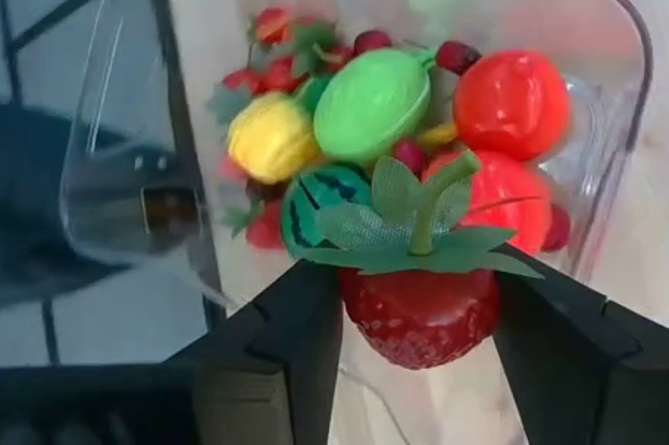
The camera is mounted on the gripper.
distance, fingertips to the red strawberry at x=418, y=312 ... 1 in
